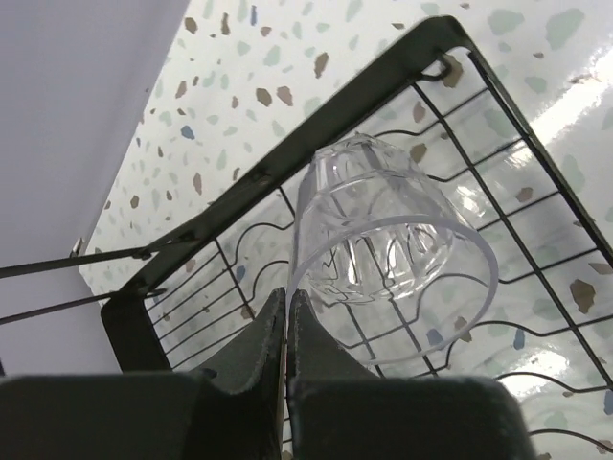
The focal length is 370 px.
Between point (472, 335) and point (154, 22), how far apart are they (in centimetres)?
40.9

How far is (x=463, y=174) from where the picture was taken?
24.6cm

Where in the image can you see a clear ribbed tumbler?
[383, 240]

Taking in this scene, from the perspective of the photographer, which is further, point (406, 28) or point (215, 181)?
point (215, 181)

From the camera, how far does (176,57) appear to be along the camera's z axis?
0.377m

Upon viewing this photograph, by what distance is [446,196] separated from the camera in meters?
0.252

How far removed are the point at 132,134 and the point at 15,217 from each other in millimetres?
177

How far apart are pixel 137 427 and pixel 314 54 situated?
1.012ft

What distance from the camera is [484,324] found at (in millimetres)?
250

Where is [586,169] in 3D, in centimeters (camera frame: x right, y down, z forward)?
(15.8, -3.7, 21.2)

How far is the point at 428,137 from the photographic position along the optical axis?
0.255m

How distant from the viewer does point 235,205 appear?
29.7 centimetres

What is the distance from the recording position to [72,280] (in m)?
0.547

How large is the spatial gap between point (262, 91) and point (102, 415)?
0.327 metres

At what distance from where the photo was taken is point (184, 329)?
413 millimetres

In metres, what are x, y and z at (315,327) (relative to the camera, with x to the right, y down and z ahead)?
(0.001, 0.026, 0.103)

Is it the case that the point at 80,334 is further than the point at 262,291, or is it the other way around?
the point at 80,334

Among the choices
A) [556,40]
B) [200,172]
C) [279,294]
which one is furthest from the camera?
[200,172]
